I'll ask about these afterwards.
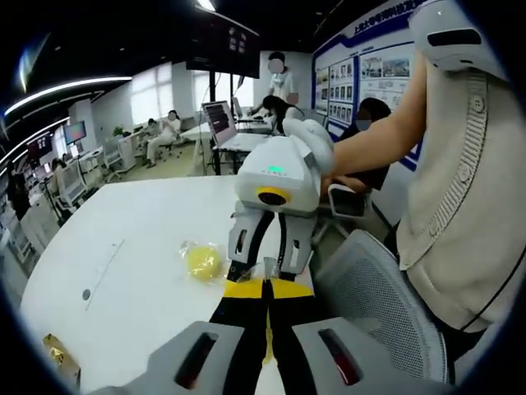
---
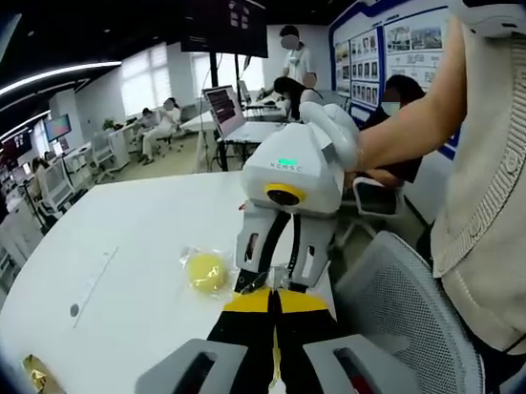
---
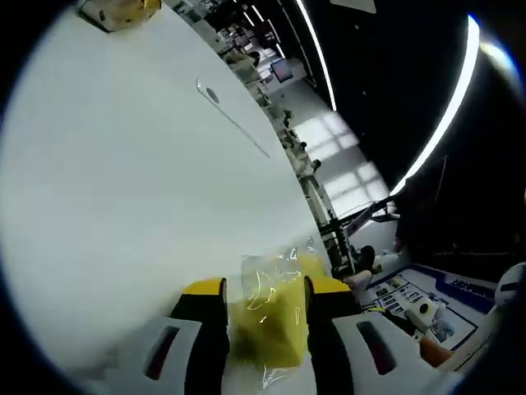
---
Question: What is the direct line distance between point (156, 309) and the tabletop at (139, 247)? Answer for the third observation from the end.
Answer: around 22.6 cm

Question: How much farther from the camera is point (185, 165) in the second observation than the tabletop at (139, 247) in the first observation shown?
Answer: 263.6 cm

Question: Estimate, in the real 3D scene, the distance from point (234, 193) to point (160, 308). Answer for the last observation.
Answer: around 16.7 cm

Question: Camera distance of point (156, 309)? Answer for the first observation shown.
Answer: around 25.9 cm

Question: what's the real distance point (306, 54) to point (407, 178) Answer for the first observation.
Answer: around 403.1 cm

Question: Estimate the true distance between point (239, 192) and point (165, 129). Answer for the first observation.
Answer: around 408.3 cm

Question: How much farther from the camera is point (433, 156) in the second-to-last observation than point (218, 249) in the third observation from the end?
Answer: 81.8 cm

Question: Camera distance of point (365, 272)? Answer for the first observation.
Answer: around 24.6 cm

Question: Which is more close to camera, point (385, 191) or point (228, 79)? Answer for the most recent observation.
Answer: point (228, 79)

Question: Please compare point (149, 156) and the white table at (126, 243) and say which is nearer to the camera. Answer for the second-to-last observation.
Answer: the white table at (126, 243)

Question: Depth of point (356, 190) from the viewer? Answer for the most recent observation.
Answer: around 447.9 cm

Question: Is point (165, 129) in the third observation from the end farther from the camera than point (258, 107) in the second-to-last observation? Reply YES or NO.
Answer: YES

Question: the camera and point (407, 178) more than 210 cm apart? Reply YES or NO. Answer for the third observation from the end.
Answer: NO

